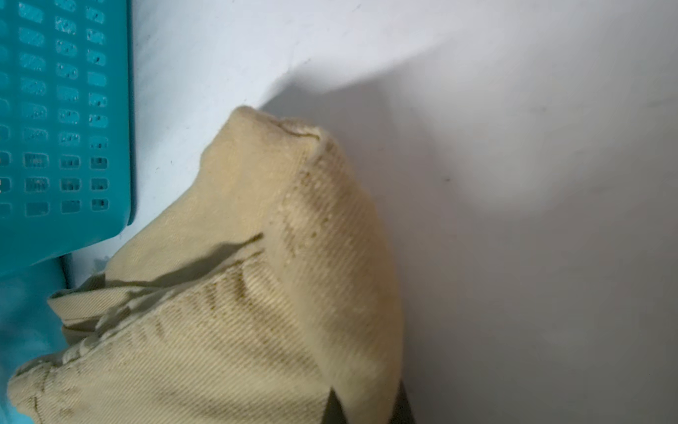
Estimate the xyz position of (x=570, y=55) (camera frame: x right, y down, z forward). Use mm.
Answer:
(51, -32, 68)

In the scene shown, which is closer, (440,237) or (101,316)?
(440,237)

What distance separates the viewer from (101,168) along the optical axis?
18.4 cm

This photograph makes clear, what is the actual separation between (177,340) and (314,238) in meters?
0.073

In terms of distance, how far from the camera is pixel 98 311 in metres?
0.173

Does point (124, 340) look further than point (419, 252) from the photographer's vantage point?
Yes

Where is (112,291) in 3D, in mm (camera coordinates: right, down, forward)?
(-104, 34, 164)

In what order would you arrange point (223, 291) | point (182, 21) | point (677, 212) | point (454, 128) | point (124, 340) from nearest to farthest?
1. point (677, 212)
2. point (454, 128)
3. point (223, 291)
4. point (124, 340)
5. point (182, 21)

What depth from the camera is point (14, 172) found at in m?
0.156

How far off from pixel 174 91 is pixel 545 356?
18.5cm

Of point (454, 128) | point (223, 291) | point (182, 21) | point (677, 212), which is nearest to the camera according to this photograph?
point (677, 212)

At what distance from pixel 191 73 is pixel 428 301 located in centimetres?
14.5

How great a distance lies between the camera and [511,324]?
83mm

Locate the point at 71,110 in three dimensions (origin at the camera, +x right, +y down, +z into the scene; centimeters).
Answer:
(-13.0, -4.7, 17.0)

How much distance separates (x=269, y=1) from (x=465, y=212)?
10.2 centimetres

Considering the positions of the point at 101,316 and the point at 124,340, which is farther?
the point at 101,316

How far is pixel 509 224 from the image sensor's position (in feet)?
0.263

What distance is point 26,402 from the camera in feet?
0.573

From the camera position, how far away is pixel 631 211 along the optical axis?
6.5 centimetres

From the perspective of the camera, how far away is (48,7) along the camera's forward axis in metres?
0.159

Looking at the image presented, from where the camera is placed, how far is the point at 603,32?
0.212 feet

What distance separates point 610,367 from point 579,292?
16mm

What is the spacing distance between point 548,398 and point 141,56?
231 millimetres
